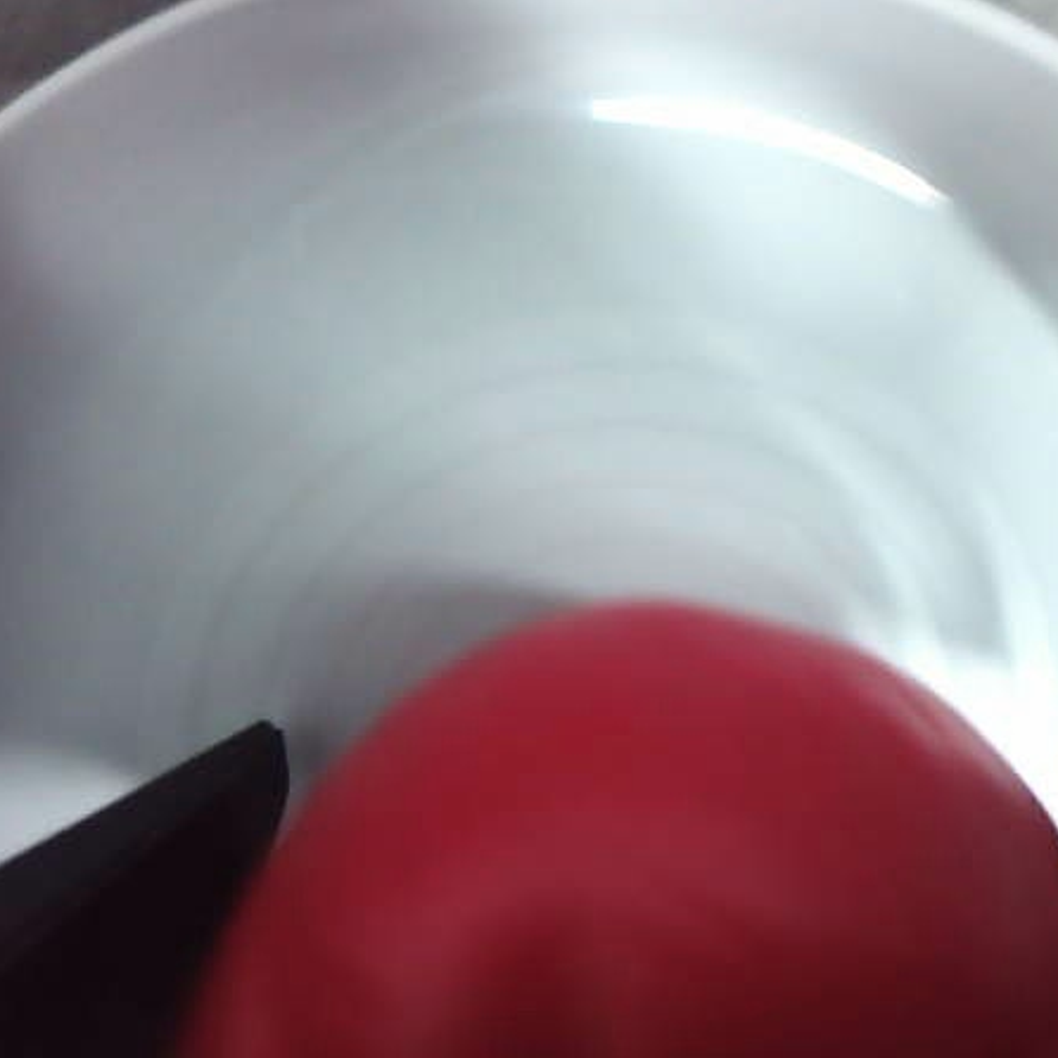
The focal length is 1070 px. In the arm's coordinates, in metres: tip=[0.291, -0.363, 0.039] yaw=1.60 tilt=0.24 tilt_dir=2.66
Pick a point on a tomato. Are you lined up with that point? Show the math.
Tomato: at (670, 871)
Where the gripper would land: (695, 748)
Error right in the picture ≈ -0.006 m
Error up in the picture ≈ 0.001 m
Picture right, in the arm's axes = (cos(yaw), sin(yaw)) = (cos(1.60), sin(1.60)) = (-0.029, 1.000)
Picture up, in the arm's axes = (-sin(yaw), cos(yaw)) = (-1.000, -0.029)
Move = error right × picture right + error up × picture up = -0.006 × (-0.029, 1.000) + 0.001 × (-1.000, -0.029) = (-0.001, -0.006) m
Goal = tip + move = (0.291, -0.363) + (-0.001, -0.006) = (0.290, -0.369) m
Distance to move = √((-0.001)² + (-0.006)²) = 0.006 m
Lined up (within 0.02 m)? 0.006 < 0.02, so yes
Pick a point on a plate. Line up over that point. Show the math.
Plate: at (625, 273)
Where the gripper would land: (695, 748)
Error right in the picture ≈ -0.006 m
Error up in the picture ≈ 0.053 m
Picture right, in the arm's axes = (cos(yaw), sin(yaw)) = (cos(1.60), sin(1.60)) = (-0.029, 1.000)
Picture up, in the arm's axes = (-sin(yaw), cos(yaw)) = (-1.000, -0.029)
Move = error right × picture right + error up × picture up = -0.006 × (-0.029, 1.000) + 0.053 × (-1.000, -0.029) = (-0.053, -0.008) m
Goal = tip + move = (0.291, -0.363) + (-0.053, -0.008) = (0.238, -0.371) m
Distance to move = √((-0.053)² + (-0.008)²) = 0.054 m
Lined up to begin with (within 0.02 m)? 0.054 ≥ 0.02, so no
